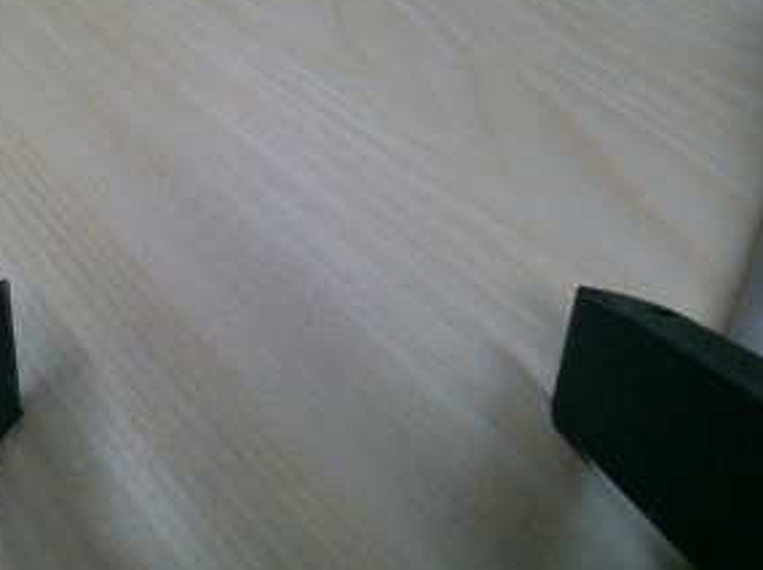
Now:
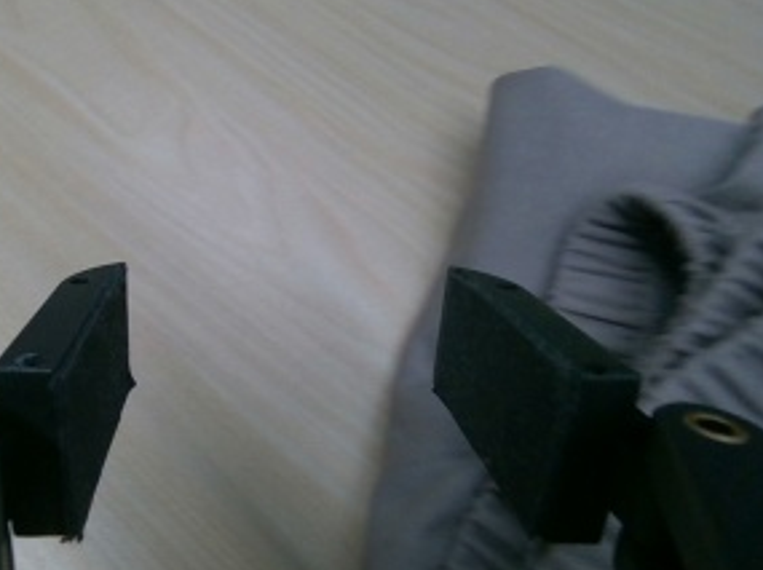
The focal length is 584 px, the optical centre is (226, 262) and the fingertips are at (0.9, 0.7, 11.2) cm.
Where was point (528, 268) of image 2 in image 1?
out of view
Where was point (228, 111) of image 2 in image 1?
out of view
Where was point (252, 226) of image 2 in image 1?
[450, 126]
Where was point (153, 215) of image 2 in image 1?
[298, 104]
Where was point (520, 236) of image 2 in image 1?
out of view
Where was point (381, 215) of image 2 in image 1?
[651, 123]
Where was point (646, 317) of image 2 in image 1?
out of view
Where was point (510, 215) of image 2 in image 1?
out of view
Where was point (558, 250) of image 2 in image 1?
out of view
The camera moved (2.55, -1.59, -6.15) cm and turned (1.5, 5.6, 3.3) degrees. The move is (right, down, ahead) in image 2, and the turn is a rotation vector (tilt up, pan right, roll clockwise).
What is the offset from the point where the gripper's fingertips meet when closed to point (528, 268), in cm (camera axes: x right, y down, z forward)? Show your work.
Match in image 1: out of view, so can't triangulate
Estimated depth ≈ 15.7 cm
Right of the camera = (x − centre x) × depth / focal length = (528 − 226) × 15.7 / 584 = 8.1 cm
Down from the camera = (y − centre y) × depth / focal length = (268 − 262) × 15.7 / 584 = 0.2 cm
From the fingertips = (right, down, depth) − fingertips = (8.1, 0.2, 15.7) − (0.9, 0.7, 11.2) = (7.2, -0.5, 4.5) cm
Is that point where the fingertips would close? no
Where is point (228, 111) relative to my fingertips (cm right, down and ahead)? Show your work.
Match in image 1: out of view, so can't triangulate
Estimated depth ≈ 21.6 cm
Right of the camera = (x − centre x) × depth / focal length = (228 − 226) × 21.6 / 584 = 0.1 cm
Down from the camera = (y − centre y) × depth / focal length = (111 − 262) × 21.6 / 584 = -5.6 cm
From the fingertips = (right, down, depth) − fingertips = (0.1, -5.6, 21.6) − (0.9, 0.7, 11.2) = (-0.8, -6.3, 10.4) cm
Is that point where the fingertips would close? no
